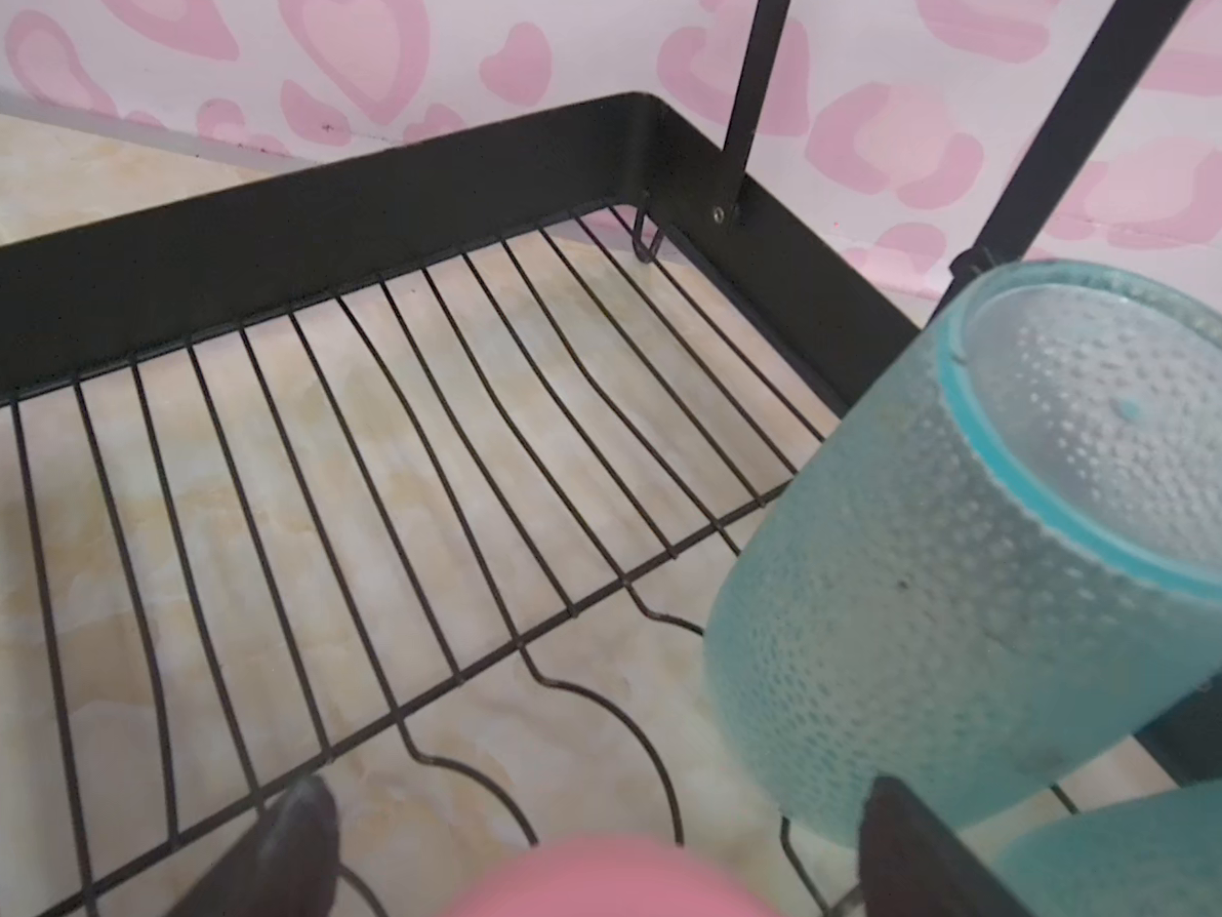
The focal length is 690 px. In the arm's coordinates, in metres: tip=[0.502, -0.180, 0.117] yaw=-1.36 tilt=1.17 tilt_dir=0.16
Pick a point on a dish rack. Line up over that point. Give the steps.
Dish rack: pixel (312, 438)
Spot straight below the gripper: (545, 908)
Gap right in the image ≈ -0.082 m
Gap up in the image ≈ 0.124 m
Image right, in the arm's axes = (cos(yaw), sin(yaw)) = (cos(-1.36), sin(-1.36)) = (0.209, -0.978)
Image up, in the arm's axes = (-sin(yaw), cos(yaw)) = (0.978, 0.209)
Move = gap right × image right + gap up × image up = -0.082 × (0.209, -0.978) + 0.124 × (0.978, 0.209) = (0.104, 0.106) m
New position = tip + move = (0.502, -0.180) + (0.104, 0.106) = (0.606, -0.074) m
Length of the move = √(0.104² + 0.106²) = 0.148 m
Lined up to begin with (within 0.02 m)? 0.148 ≥ 0.02, so no
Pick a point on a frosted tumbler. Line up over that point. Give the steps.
Frosted tumbler: pixel (1077, 503)
Spot straight below the gripper: (545, 908)
Gap right in the image ≈ 0.061 m
Gap up in the image ≈ 0.028 m
Image right, in the arm's axes = (cos(yaw), sin(yaw)) = (cos(-1.36), sin(-1.36)) = (0.209, -0.978)
Image up, in the arm's axes = (-sin(yaw), cos(yaw)) = (0.978, 0.209)
Move = gap right × image right + gap up × image up = 0.061 × (0.209, -0.978) + 0.028 × (0.978, 0.209) = (0.040, -0.054) m
New position = tip + move = (0.502, -0.180) + (0.040, -0.054) = (0.542, -0.234) m
Length of the move = √(0.040² + (-0.054)²) = 0.067 m
Lined up to begin with (within 0.02 m)? 0.067 ≥ 0.02, so no
